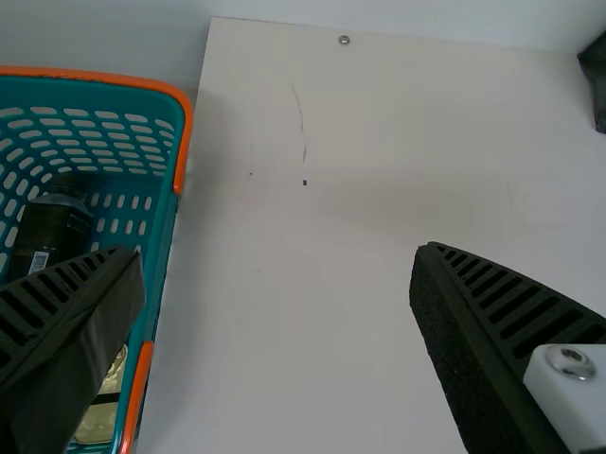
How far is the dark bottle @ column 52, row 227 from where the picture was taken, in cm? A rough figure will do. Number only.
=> 43
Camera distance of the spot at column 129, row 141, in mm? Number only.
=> 453
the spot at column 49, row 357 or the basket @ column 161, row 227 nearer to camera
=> spot at column 49, row 357
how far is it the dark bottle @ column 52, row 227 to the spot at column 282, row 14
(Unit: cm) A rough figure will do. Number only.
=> 38
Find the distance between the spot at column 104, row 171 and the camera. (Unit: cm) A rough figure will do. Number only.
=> 52
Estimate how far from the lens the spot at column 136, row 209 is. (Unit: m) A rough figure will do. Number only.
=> 0.52
